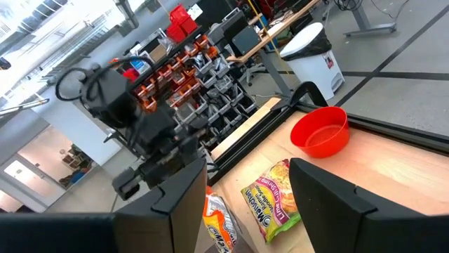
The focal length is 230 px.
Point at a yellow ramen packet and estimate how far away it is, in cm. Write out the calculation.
Position in the image: (269, 193)
Edges: (263, 173), (289, 227)
Size in pixels = sqrt((289 - 263)**2 + (227 - 173)**2) = 60 px
Real size ~ 11.3 cm
Distance from the camera = focal length * real size / size in pixels = 230 * 11.3 / 60 = 43.3 cm
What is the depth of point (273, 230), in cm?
36.7
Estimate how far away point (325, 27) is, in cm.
367.4
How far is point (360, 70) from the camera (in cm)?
219.1
